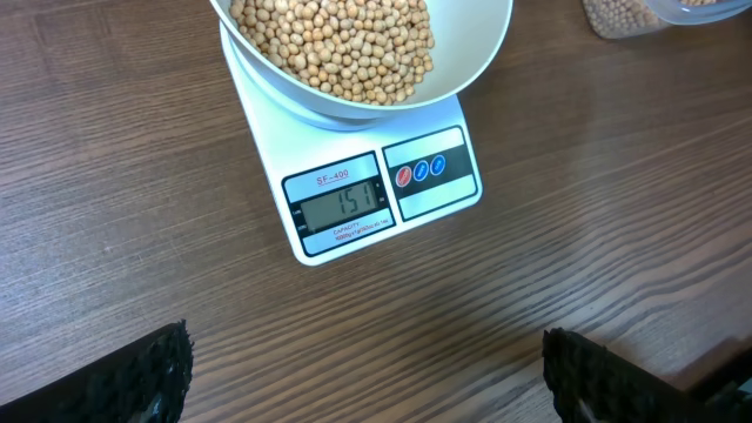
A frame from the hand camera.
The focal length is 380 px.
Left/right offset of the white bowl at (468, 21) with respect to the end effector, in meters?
right by 0.056 m
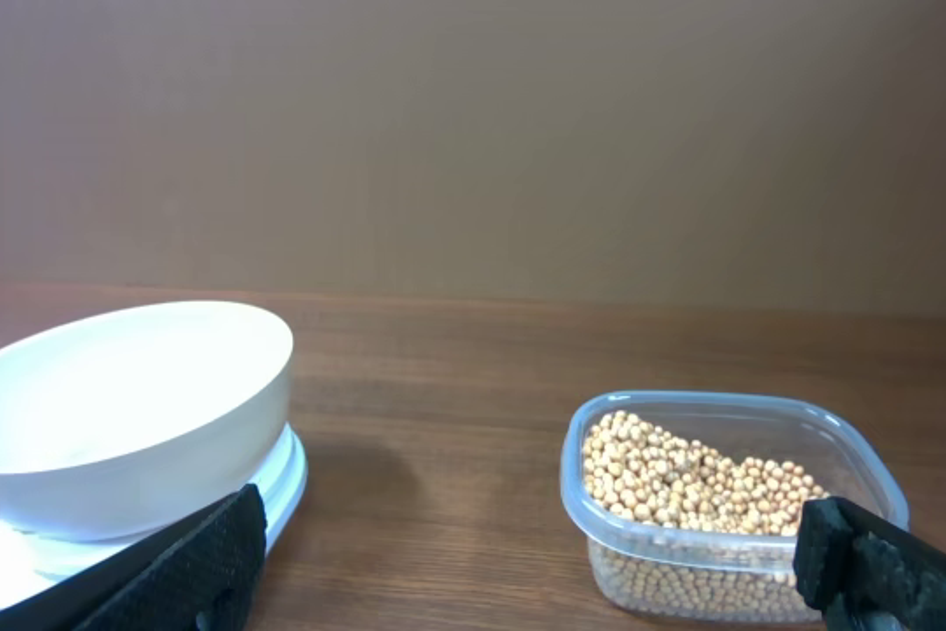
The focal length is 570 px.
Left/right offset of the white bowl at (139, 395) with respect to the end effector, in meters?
left by 0.260 m
